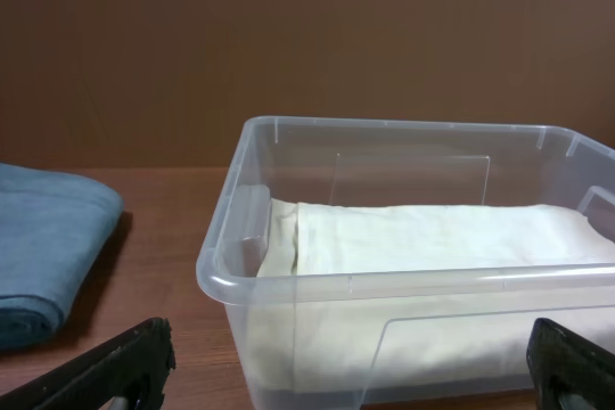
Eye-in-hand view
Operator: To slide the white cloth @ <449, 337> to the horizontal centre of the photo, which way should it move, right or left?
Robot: left
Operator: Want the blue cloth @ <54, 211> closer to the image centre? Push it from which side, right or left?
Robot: left
